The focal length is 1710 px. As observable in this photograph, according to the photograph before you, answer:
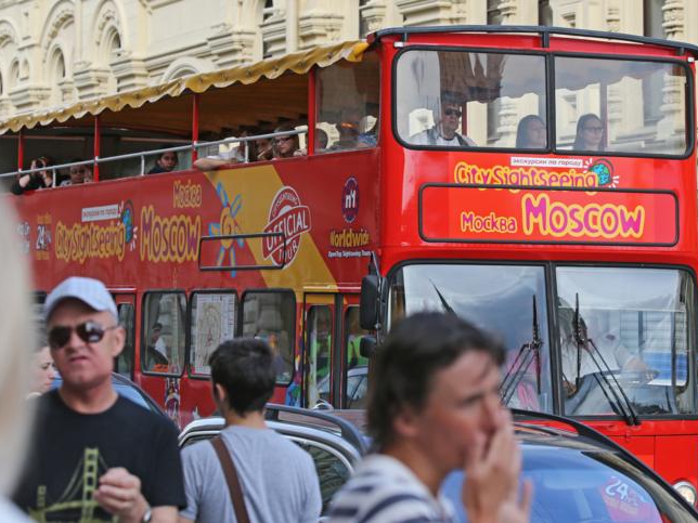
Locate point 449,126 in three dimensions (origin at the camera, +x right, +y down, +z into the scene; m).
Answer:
(0.76, -1.02, 12.91)

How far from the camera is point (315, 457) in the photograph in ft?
23.8

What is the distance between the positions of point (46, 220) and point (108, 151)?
3.64ft

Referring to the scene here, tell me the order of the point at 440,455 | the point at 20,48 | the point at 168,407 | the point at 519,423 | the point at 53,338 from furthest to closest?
the point at 20,48 → the point at 168,407 → the point at 519,423 → the point at 53,338 → the point at 440,455

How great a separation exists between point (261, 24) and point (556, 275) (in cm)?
2187

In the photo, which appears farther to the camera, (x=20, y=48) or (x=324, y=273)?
(x=20, y=48)

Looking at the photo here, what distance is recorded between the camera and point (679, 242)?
13.2 m

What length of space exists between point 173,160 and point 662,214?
18.6ft

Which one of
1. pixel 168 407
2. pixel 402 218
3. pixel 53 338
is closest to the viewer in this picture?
pixel 53 338

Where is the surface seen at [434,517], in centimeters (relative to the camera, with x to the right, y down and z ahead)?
(14, 43, 284)

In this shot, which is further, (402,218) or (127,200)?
(127,200)

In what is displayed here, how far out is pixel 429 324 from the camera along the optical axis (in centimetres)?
303

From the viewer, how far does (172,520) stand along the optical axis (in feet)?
15.4

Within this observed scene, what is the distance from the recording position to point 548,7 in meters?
27.0

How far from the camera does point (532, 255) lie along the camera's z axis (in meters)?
12.7

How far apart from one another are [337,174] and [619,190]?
219 cm

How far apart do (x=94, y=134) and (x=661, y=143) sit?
7995mm

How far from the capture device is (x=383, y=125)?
1265cm

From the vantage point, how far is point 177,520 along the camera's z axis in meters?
4.79

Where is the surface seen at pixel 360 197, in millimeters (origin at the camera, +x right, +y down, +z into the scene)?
(86, -485, 12969)

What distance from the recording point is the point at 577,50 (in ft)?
44.2

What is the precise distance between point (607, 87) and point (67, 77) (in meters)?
29.9

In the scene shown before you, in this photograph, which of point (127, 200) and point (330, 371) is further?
point (127, 200)
